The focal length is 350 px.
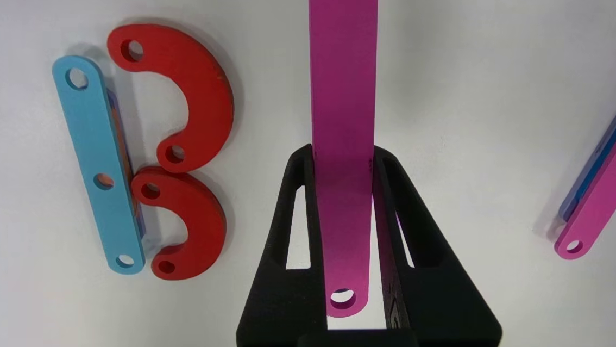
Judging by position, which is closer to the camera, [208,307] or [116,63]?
[116,63]

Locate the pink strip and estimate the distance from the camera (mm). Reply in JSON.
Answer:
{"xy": [343, 87], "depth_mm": 109}

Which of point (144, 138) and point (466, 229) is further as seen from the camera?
point (466, 229)

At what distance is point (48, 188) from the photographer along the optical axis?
0.626ft

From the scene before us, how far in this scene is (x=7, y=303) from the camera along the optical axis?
0.739 feet

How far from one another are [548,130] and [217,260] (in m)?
0.199

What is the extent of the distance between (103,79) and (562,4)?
0.214 meters

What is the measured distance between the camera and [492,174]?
19.0 cm

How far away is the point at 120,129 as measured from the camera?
176mm

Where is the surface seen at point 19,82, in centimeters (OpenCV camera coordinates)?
(-13.6, -4.3, 16.7)

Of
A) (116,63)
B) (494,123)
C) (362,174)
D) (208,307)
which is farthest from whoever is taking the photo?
(208,307)

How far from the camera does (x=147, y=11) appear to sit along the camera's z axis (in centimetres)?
15.4

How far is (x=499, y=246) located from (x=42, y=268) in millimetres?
278

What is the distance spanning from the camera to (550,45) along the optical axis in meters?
0.161

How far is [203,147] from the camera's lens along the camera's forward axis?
0.174 m

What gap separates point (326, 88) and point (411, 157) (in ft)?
0.304

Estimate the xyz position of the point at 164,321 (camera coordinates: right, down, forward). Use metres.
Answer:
(-0.095, 0.098, 0.233)

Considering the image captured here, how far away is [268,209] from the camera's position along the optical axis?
0.648 ft
